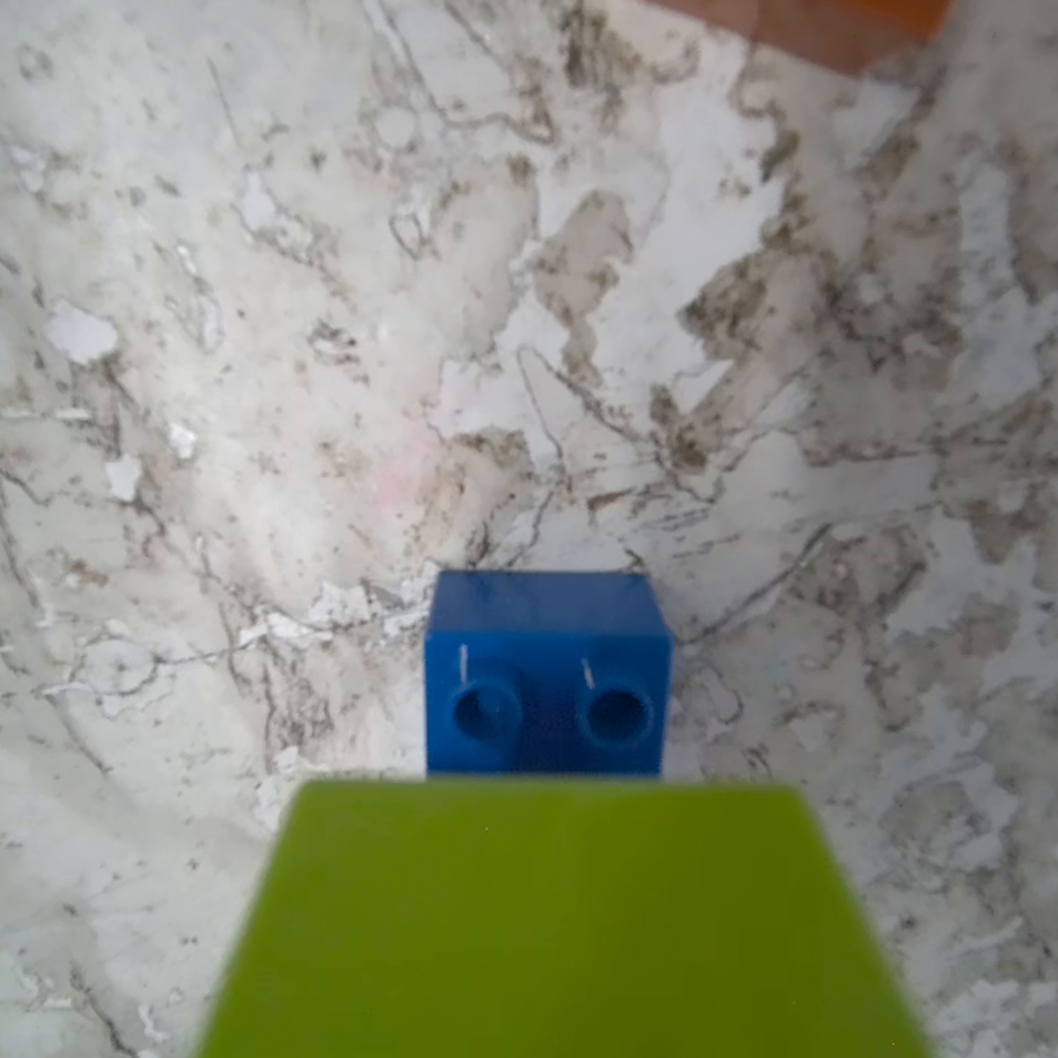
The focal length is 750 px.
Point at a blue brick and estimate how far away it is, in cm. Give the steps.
Position in the image: (544, 647)
Endpoints: (425, 672), (669, 674)
Size in pixels = √((669 - 425)² + (674 - 672)²) = 244 px
True size ≈ 3.1 cm
Depth = focal length × true size / size in pixels = 750 × 3.1 / 244 = 9.5 cm
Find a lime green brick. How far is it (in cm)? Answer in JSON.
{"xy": [463, 916], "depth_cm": 5.3}
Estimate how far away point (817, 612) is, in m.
0.114
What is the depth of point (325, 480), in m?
0.107
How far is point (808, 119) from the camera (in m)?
0.094
